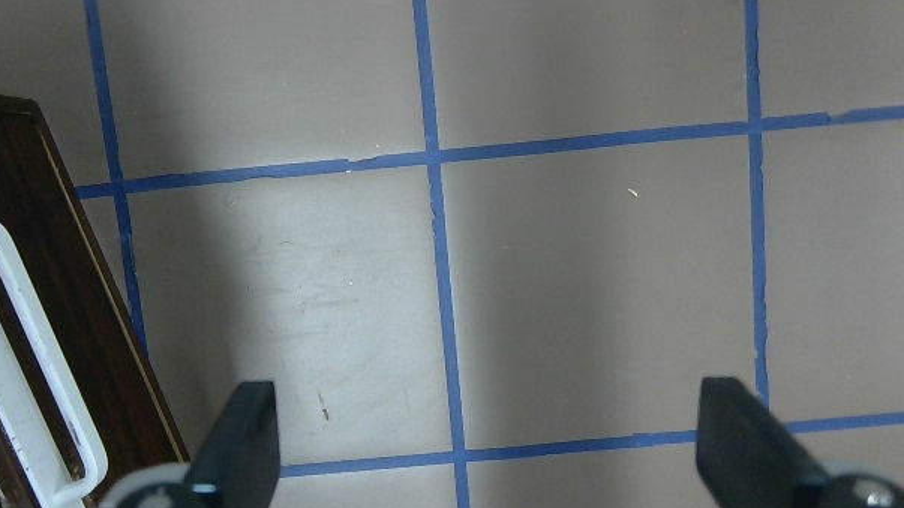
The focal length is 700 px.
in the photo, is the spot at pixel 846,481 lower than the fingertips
Yes.

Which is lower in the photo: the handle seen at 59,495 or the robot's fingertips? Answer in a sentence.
In the photo, the handle seen at 59,495 appears lower than the robot's fingertips.

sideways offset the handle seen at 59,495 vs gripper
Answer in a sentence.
The off-center distance of the handle seen at 59,495 from the gripper centerline is 220 mm left.

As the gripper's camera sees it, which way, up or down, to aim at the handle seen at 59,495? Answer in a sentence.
To line up on the handle seen at 59,495, the camera view shows the gripper should go down.

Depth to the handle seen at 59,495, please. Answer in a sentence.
In camera coordinates, the handle seen at 59,495 has a depth of 378 mm.

